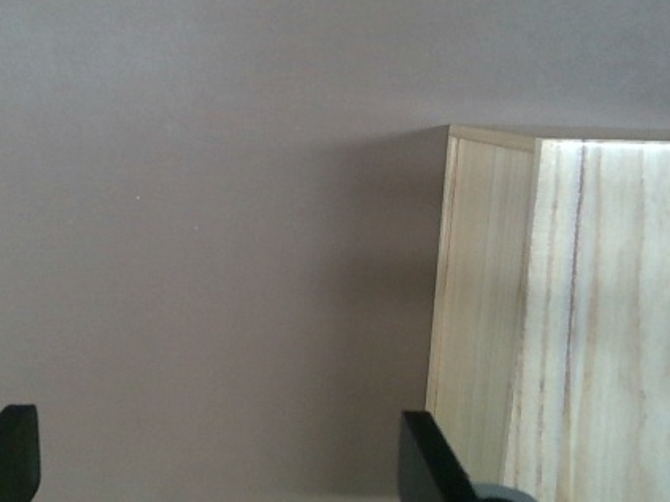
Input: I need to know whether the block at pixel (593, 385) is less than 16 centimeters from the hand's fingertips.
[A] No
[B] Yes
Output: [A] No
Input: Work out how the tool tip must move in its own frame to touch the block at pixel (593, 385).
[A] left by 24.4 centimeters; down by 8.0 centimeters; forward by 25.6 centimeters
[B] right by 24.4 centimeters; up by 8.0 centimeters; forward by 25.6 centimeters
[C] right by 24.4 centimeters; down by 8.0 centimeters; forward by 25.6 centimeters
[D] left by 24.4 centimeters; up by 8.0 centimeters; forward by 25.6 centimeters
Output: [C] right by 24.4 centimeters; down by 8.0 centimeters; forward by 25.6 centimeters
